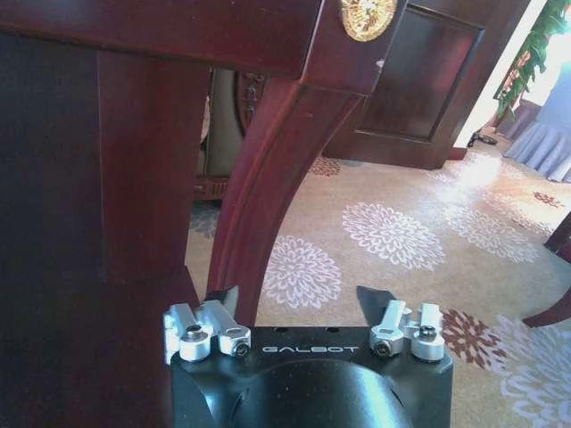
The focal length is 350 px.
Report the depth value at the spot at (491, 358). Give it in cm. 98.7 cm
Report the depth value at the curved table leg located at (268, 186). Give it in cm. 34.9 cm
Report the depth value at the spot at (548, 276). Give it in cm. 144.7 cm
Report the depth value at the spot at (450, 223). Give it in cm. 163.7 cm
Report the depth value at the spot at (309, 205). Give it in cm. 144.7 cm
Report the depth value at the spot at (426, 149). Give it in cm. 209.6 cm
